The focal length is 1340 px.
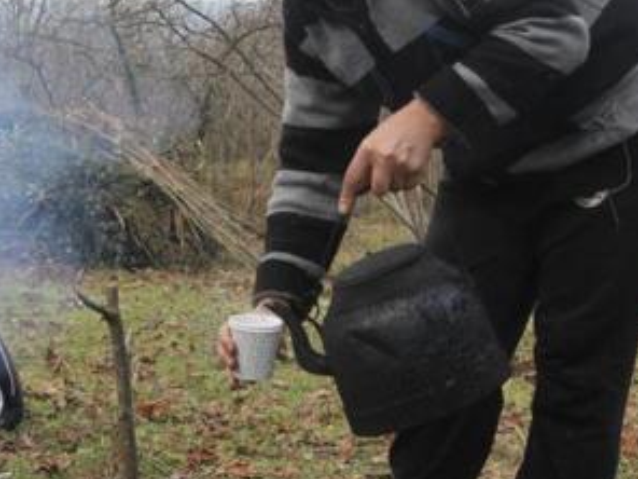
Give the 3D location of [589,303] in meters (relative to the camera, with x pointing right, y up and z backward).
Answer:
(0.53, -0.13, -2.67)

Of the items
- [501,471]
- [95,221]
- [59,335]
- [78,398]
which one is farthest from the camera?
[95,221]

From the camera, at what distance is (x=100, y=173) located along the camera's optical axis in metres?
11.3

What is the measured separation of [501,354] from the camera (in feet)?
8.12

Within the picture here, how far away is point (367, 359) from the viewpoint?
2385 millimetres

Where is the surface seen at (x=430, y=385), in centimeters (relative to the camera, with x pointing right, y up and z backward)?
(20, -26, -240)

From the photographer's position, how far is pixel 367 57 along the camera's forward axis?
2.67 meters

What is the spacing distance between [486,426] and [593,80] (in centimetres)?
77

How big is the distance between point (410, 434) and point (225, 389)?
3110 millimetres

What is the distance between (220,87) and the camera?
40.5 feet

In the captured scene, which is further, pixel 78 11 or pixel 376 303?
pixel 78 11

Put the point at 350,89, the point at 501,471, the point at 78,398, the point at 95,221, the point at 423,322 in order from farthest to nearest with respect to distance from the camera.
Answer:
the point at 95,221 > the point at 78,398 > the point at 501,471 > the point at 350,89 > the point at 423,322

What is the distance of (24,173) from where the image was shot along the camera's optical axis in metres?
11.5

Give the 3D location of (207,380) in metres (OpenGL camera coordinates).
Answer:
(-0.51, -0.65, -6.15)

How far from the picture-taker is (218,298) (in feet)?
31.5

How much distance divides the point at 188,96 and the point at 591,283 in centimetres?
1008

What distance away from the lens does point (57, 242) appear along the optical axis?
11.3 metres

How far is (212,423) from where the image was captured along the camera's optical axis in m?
5.19

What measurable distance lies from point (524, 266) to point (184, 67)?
9.98 metres

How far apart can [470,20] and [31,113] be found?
9498 mm

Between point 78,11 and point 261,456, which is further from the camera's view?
point 78,11

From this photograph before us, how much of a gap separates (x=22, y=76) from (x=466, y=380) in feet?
32.8

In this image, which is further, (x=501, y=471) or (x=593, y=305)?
(x=501, y=471)
